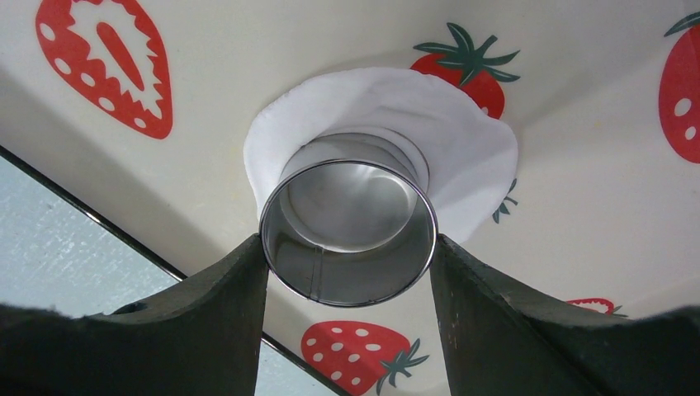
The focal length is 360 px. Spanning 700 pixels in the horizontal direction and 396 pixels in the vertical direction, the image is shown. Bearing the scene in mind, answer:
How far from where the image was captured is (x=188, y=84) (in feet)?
0.455

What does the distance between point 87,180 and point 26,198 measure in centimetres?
3.8

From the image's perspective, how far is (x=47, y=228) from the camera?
0.176 m

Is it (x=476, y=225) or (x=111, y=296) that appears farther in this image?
(x=111, y=296)

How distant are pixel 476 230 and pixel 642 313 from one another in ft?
0.423

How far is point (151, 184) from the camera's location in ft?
0.531

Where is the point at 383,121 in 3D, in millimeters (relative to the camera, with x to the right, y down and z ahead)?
(12, -31, 142)

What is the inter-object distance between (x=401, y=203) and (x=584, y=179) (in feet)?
0.284

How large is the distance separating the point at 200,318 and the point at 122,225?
124mm

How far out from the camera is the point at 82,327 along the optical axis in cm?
4.2

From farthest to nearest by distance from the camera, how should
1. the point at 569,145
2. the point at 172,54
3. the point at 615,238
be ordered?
1. the point at 615,238
2. the point at 569,145
3. the point at 172,54

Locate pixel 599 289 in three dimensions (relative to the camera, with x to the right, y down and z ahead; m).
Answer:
(0.141, 0.051, 0.200)

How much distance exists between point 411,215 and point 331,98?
0.061 metres

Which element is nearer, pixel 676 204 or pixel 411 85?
pixel 411 85

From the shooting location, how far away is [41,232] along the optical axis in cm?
17.7

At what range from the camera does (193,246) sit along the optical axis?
0.593ft

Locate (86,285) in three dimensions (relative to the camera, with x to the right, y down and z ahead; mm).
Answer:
(-149, 48, 196)

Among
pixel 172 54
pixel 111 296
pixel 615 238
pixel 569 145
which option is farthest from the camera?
pixel 111 296

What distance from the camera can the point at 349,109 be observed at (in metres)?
0.140

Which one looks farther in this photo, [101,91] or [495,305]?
[101,91]

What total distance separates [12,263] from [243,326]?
17.1 cm

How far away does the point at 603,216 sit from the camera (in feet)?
0.569

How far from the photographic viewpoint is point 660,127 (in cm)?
14.9
